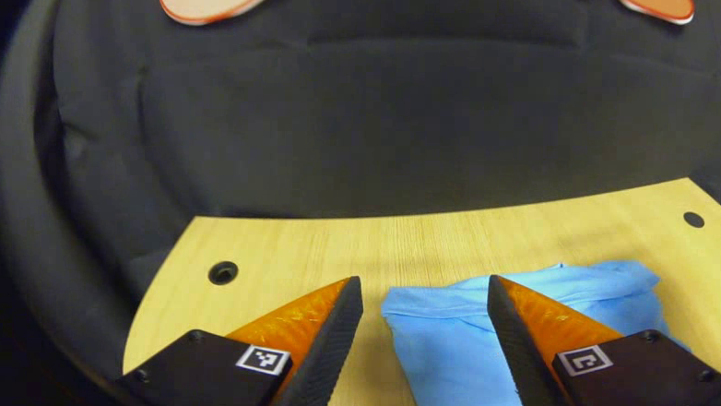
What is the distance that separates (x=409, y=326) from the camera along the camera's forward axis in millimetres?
321

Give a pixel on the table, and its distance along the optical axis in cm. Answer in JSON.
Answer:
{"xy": [407, 250], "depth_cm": 44.6}

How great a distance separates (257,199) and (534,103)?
1.546ft

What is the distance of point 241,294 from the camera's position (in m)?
0.412

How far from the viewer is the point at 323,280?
424 millimetres

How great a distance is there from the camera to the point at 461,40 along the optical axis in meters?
0.255

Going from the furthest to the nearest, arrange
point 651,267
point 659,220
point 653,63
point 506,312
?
point 659,220, point 651,267, point 653,63, point 506,312

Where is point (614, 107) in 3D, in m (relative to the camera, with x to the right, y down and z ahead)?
(0.354, -0.142, 0.279)

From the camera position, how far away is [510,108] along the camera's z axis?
315 mm

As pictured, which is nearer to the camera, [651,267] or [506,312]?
[506,312]

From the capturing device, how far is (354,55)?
291 millimetres

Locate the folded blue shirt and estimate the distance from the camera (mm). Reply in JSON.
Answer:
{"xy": [471, 365], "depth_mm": 266}

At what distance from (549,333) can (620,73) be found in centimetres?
39.5

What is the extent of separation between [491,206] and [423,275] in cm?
18.6

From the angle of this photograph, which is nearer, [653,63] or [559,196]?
[653,63]

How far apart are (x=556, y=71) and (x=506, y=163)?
17.2 cm

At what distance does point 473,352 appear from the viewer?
279 millimetres

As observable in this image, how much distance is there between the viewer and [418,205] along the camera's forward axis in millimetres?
479

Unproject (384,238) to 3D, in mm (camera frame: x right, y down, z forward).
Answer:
(36, 66, 476)
